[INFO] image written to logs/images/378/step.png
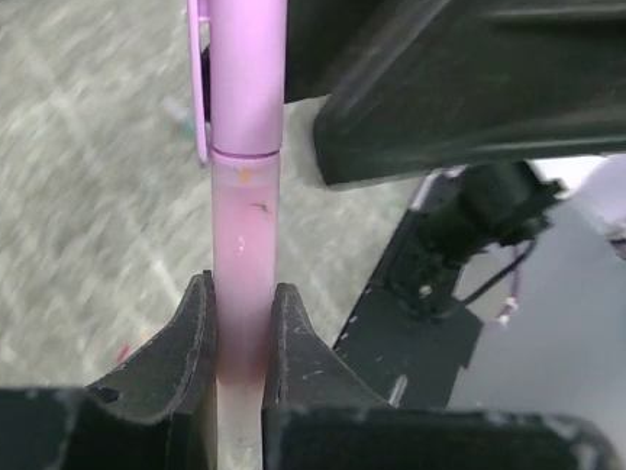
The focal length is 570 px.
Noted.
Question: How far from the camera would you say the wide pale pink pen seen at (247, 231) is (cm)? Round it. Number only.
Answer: 12

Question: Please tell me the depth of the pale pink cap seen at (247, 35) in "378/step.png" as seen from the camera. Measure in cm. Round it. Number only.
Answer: 10

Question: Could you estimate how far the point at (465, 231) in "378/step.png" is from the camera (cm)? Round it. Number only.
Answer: 56

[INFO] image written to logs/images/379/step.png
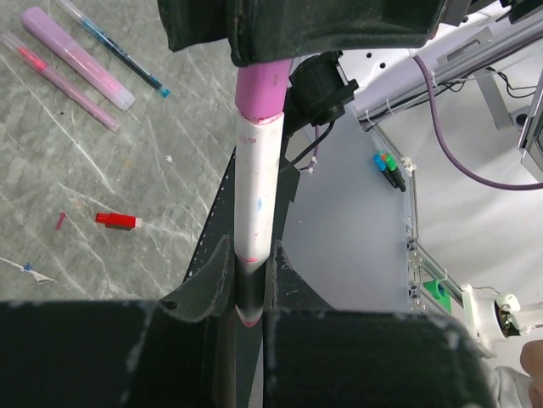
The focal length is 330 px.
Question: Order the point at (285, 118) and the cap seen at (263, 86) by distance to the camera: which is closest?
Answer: cap seen at (263, 86)

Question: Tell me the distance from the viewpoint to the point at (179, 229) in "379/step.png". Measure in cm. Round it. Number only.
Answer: 37

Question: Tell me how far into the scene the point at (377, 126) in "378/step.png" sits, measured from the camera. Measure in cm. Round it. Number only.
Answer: 8

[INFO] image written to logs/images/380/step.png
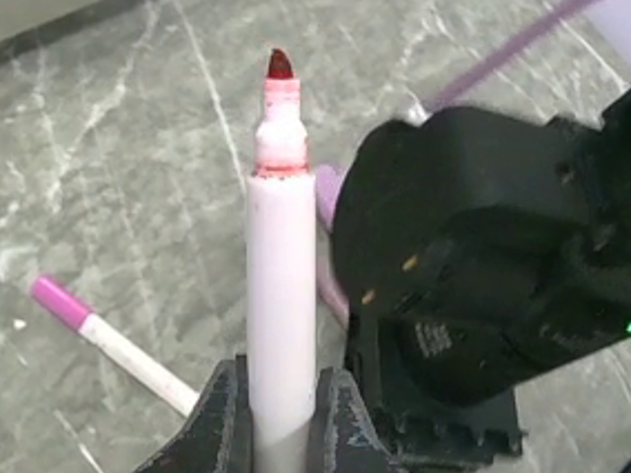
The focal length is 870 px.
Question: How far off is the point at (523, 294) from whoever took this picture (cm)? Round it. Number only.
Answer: 27

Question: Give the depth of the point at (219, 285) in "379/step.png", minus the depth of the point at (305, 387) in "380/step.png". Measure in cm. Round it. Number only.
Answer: -3

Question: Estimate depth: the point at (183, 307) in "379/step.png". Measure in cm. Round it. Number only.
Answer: 7

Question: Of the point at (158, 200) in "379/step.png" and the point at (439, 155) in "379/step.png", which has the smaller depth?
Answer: point at (158, 200) in "379/step.png"

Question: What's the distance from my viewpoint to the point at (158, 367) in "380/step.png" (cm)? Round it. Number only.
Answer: 42

